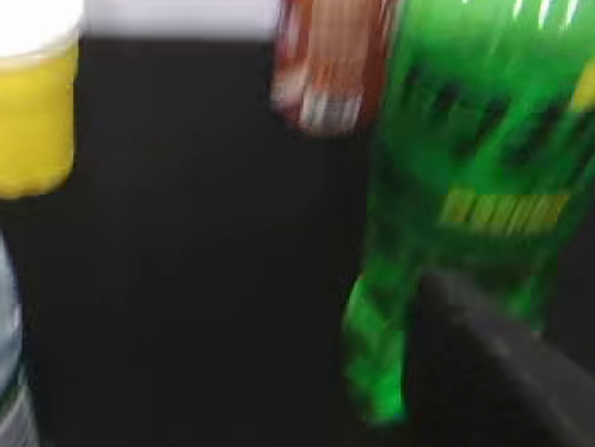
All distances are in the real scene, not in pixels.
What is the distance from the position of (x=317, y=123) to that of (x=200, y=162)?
7.2cm

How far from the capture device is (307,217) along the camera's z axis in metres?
0.418

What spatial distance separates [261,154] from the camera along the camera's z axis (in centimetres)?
45.3

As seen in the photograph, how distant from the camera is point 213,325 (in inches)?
14.30

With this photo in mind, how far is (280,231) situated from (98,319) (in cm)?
10.0

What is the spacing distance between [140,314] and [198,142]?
4.96 inches

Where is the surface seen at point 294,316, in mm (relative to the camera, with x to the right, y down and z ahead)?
(-2, 40, 370)

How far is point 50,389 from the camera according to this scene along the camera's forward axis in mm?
332

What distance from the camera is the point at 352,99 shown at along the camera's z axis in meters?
0.461

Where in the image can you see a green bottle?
(510, 94)

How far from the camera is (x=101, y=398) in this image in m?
0.332

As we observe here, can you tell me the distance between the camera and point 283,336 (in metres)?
0.360

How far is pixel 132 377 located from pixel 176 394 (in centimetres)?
2.0

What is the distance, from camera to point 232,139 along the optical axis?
46.2cm

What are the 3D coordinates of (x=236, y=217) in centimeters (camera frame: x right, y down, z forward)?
(-3.0, -0.3, 41.5)
